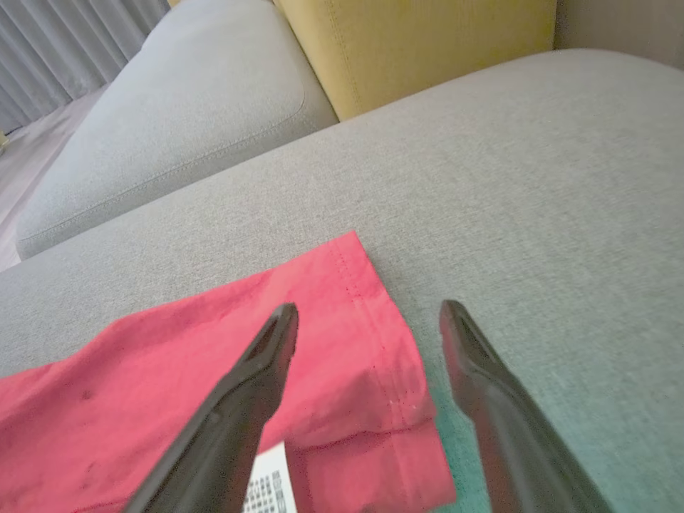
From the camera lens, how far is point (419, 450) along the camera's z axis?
121 mm

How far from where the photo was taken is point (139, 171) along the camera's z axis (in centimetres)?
54.4

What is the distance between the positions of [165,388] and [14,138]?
4.05 metres

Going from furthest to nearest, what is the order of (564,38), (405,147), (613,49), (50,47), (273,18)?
(50,47), (273,18), (564,38), (613,49), (405,147)

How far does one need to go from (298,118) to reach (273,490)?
1.688 feet

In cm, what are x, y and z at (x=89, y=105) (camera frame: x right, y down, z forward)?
(-197.8, -118.5, 290.5)

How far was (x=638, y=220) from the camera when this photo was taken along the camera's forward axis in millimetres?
175

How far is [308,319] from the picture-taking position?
0.17 m

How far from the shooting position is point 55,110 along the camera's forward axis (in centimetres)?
332.4

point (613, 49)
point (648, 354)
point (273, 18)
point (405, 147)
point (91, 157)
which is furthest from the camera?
point (273, 18)

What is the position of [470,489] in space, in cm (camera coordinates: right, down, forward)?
(4.9, 8.8, 12.3)

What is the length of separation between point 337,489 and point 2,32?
4.32 metres

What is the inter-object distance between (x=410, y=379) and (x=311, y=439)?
4.4 centimetres

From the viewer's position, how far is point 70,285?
30.2cm

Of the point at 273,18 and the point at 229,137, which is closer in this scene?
the point at 229,137

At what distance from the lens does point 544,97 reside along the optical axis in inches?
11.27

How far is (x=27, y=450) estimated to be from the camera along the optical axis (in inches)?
6.71

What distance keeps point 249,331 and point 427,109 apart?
26.8 centimetres

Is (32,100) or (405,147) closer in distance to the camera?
(405,147)

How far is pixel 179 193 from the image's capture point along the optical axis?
0.38 m

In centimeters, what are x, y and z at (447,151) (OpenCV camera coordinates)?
(8.0, -7.9, 26.6)

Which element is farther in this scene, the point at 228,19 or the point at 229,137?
the point at 228,19

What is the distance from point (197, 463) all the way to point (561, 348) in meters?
0.15
